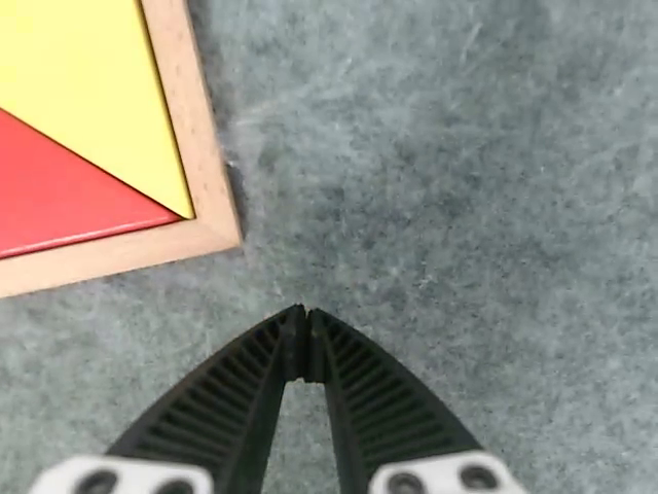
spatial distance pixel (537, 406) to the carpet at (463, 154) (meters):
0.083
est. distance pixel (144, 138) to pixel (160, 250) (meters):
0.030
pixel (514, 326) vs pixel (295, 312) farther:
pixel (514, 326)
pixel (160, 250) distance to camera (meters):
0.126
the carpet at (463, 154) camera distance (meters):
0.136
